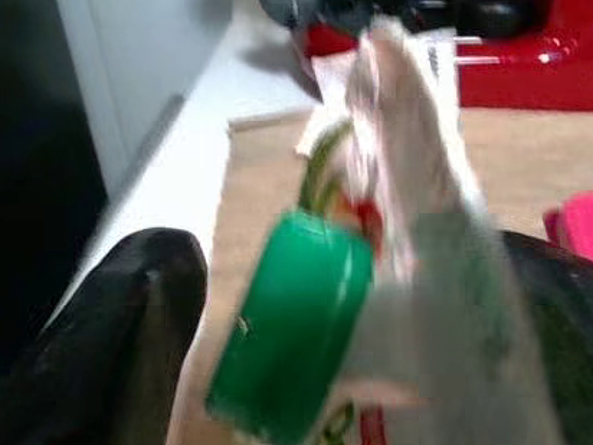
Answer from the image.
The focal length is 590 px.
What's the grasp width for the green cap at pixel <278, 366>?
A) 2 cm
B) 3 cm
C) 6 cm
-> A)
